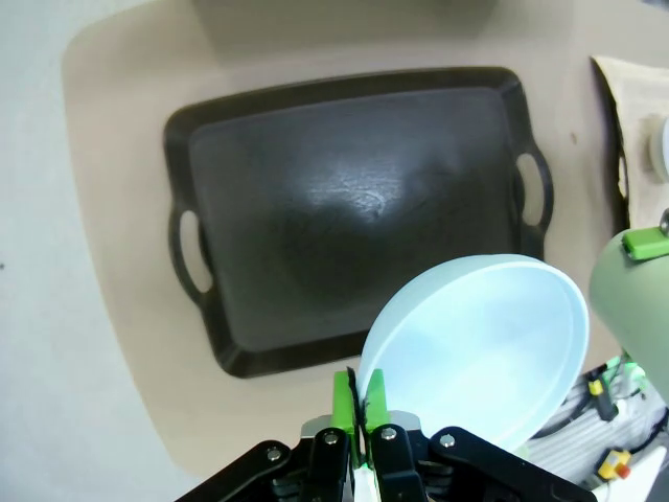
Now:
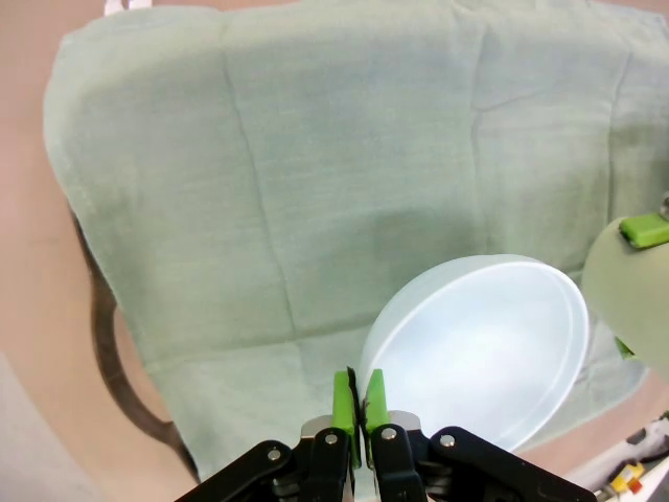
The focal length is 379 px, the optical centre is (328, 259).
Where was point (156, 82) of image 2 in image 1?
[180, 110]
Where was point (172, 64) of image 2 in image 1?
[187, 102]
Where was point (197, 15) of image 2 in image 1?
[197, 80]
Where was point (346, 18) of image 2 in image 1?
[263, 76]
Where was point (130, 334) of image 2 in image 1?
[160, 234]
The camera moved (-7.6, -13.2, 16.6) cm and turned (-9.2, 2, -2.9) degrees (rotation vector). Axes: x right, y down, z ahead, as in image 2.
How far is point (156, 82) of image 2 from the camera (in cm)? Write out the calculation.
In image 1: (180, 110)
Lens distortion: too large to triangulate
Estimated depth ≈ 14.2 cm
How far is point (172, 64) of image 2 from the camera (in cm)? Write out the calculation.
In image 1: (187, 102)
Lens distortion: too large to triangulate
Estimated depth ≈ 14.1 cm
